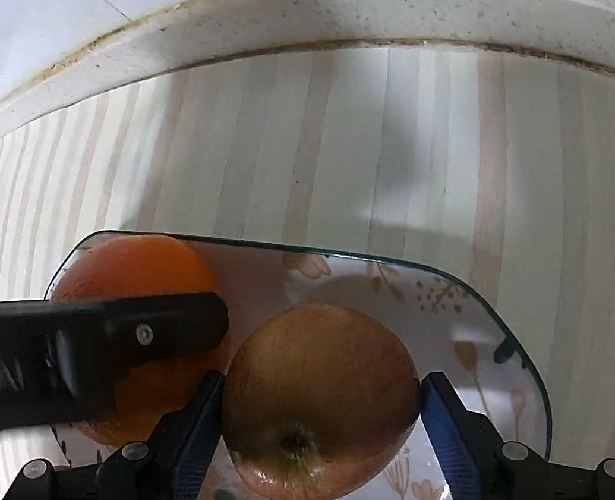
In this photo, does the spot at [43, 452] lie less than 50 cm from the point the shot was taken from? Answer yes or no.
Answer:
Yes
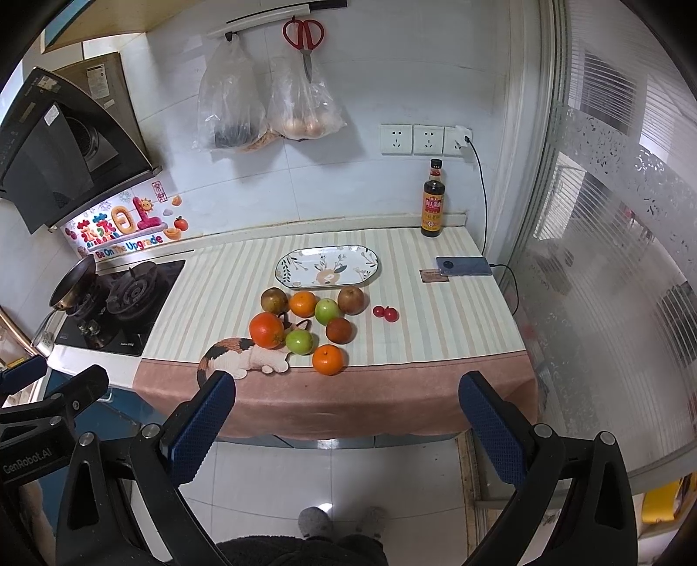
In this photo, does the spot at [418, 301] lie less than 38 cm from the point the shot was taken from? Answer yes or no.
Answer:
No
